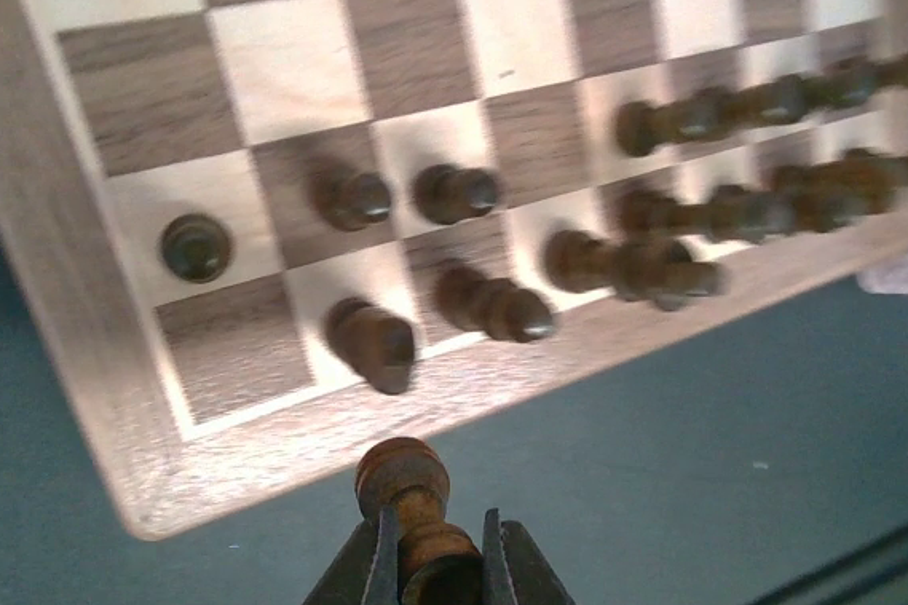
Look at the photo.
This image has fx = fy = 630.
grip width for the corner square: 2.9 cm
camera-to-corner square distance: 15.0 cm
